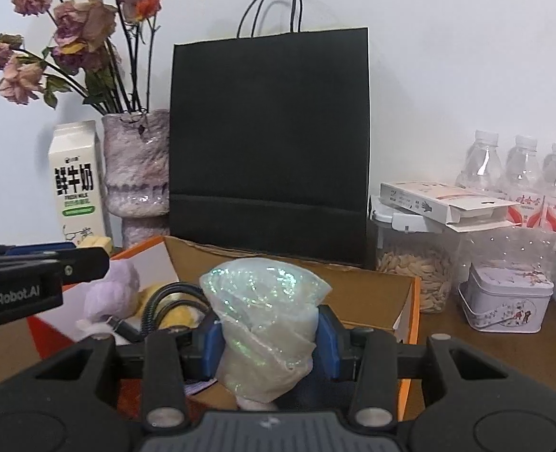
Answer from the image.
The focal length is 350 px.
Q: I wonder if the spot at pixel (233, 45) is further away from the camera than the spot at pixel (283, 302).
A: Yes
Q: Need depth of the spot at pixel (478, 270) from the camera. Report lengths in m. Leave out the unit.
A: 0.375
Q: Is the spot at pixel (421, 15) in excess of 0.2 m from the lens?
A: Yes
